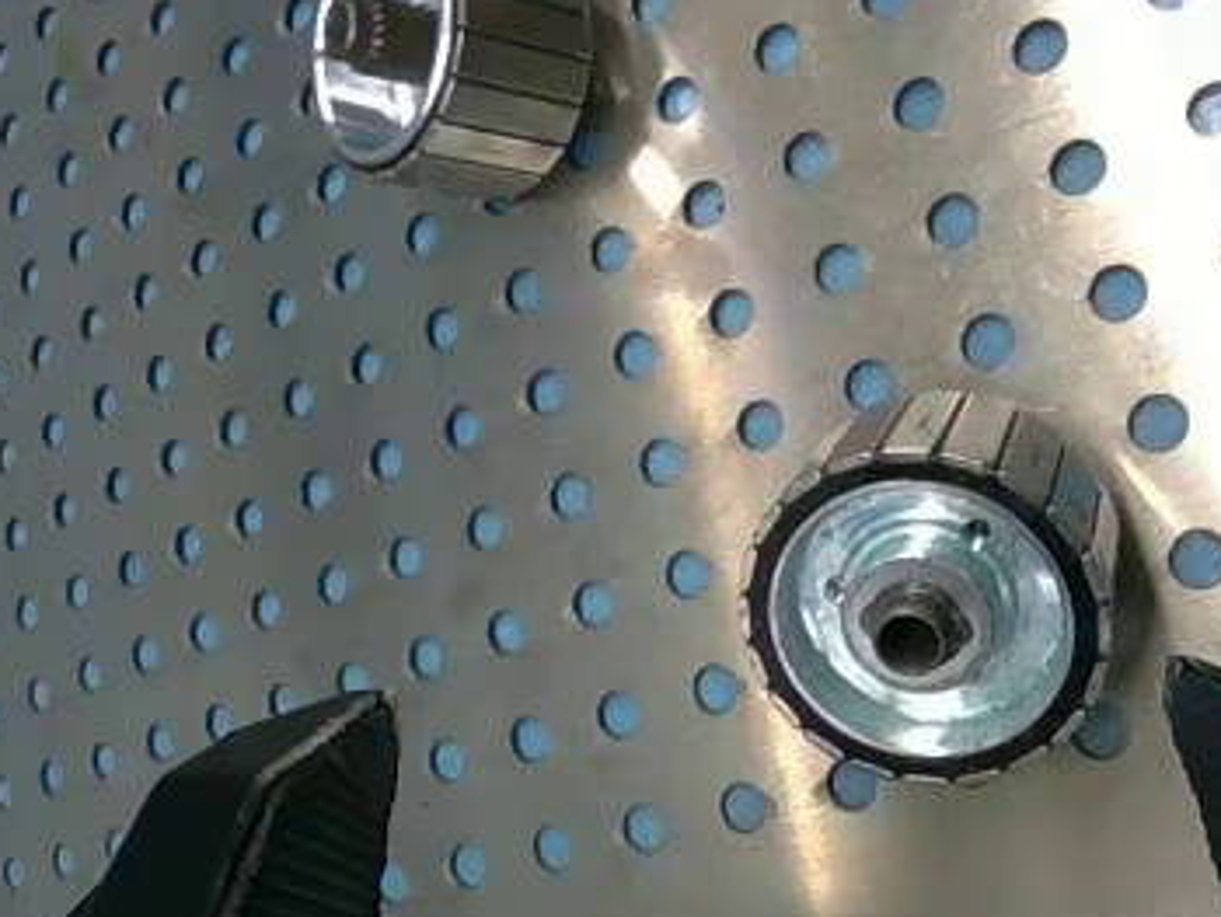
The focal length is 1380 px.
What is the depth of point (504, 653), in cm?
20.1
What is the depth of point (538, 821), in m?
0.196
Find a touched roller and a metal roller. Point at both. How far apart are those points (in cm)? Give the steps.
Touched roller: at (455, 19), depth ~ 17.0 cm
Metal roller: at (926, 577), depth ~ 13.6 cm
Gap in the image plane ~ 8.6 cm
Depth gap = 17.0 - 13.6 = 3.4 cm
Straight-line distance = sqrt(gap in the image plane**2 + depth gap**2) = sqrt(8.6**2 + 3.4**2) = 9.2 cm
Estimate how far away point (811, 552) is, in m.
0.142
